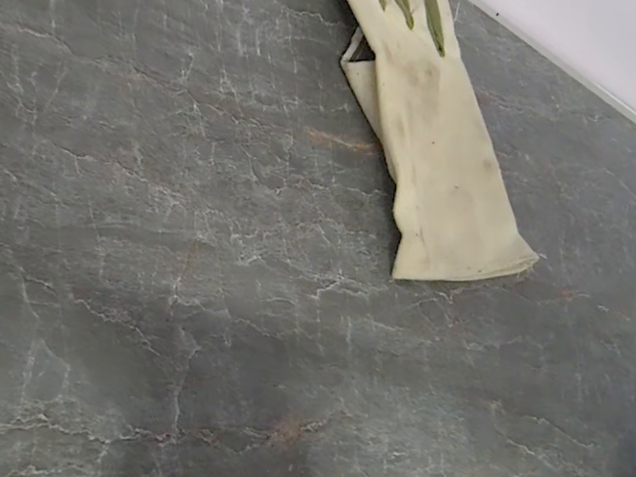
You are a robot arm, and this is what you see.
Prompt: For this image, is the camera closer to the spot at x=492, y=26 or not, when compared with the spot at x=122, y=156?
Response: nope

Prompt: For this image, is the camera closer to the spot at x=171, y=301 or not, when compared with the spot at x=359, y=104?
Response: yep

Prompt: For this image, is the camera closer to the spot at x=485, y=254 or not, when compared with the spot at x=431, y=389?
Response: nope

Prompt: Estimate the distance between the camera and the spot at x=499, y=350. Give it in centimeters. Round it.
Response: 45 cm

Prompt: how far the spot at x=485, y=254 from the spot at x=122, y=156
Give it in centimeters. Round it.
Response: 25 cm

